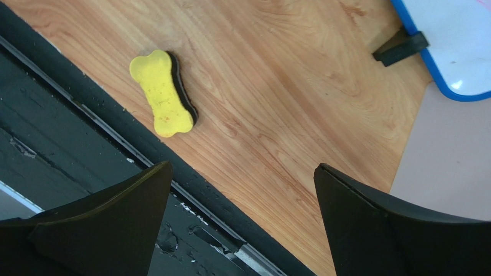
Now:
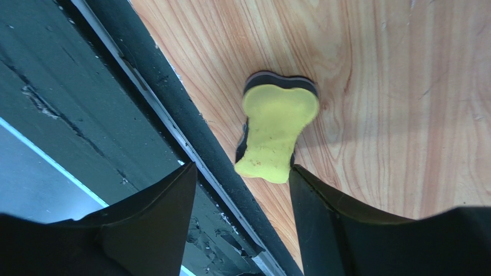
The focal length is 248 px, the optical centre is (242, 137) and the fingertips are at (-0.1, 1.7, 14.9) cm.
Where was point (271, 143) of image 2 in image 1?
[163, 97]
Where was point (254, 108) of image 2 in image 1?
[139, 75]
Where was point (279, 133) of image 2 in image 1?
[162, 86]
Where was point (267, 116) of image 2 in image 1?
[149, 77]
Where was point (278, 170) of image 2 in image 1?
[181, 117]
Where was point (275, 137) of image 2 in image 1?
[162, 90]
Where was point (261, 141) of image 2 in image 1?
[157, 98]
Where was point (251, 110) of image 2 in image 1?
[138, 78]
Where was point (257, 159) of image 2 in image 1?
[164, 115]
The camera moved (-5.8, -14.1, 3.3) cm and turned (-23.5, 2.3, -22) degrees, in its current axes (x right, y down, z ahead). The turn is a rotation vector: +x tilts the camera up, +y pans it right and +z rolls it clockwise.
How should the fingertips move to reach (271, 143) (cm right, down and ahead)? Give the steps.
In image 1: (163, 97)
Lens distortion: small
With the camera's turn undone = (163, 97) rotated by (23.5, -2.3, 22) degrees = (182, -59)
Shift in y = -59 − 143 = -202 px
Pixels from centre = -59 − 137 = -196 px
Depth = (focal length × move down − pixels from centre × move ahead) ÷ shift = (248 × (-14.1) − (-196) × 3.3) ÷ (-202) = (-3496.8 − (-646.8)) ÷ (-202) = -2850 ÷ (-202) = 14.1 cm
Right of the camera = (x − centre x) × depth ÷ focal length = (271 − 242) × 14.1 ÷ 248 = 1.6 cm
Down from the camera = (y − centre y) × depth ÷ focal length = (143 − 137) × 14.1 ÷ 248 = 0.3 cm
From the fingertips = (right, down, depth) − fingertips = (1.6, 0.3, 14.1) − (-0.1, 1.7, 14.9) = (1.7, -1.4, -0.8) cm
Would the fingertips close on that exact spot? maybe
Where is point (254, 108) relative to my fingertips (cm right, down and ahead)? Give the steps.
In image 1: (139, 75)
Lens distortion: small
With the camera's turn undone = (139, 75) rotated by (23.5, -2.3, 22) degrees = (161, -105)
Shift in y = -105 − 108 = -213 px
Pixels from centre = -105 − 137 = -242 px
Depth = (focal length × move down − pixels from centre × move ahead) ÷ shift = (248 × (-14.1) − (-242) × 3.3) ÷ (-213) = (-3496.8 − (-798.6)) ÷ (-213) = -2698.2 ÷ (-213) = 12.7 cm
Right of the camera = (x − centre x) × depth ÷ focal length = (254 − 242) × 12.7 ÷ 248 = 0.6 cm
Down from the camera = (y − centre y) × depth ÷ focal length = (108 − 137) × 12.7 ÷ 248 = -1.5 cm
From the fingertips = (right, down, depth) − fingertips = (0.6, -1.5, 12.7) − (-0.1, 1.7, 14.9) = (0.7, -3.2, -2.2) cm
Would the fingertips close on that exact spot? no
